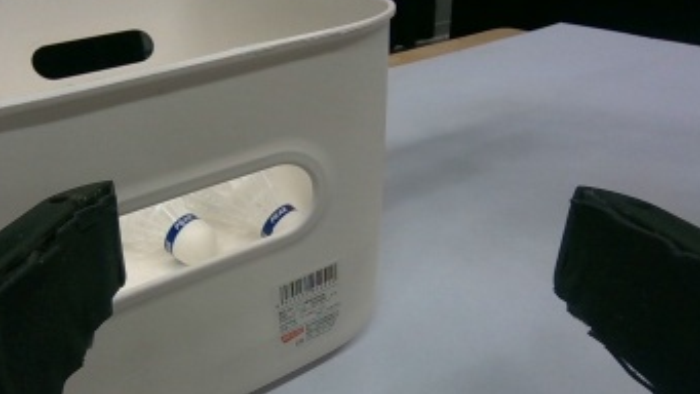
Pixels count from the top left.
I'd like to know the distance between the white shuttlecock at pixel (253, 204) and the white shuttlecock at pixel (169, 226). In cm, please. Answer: As the crow flies, the white shuttlecock at pixel (253, 204) to the white shuttlecock at pixel (169, 226) is 5.8 cm.
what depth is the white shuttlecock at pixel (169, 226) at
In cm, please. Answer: The camera is separated from the white shuttlecock at pixel (169, 226) by 29.7 cm.
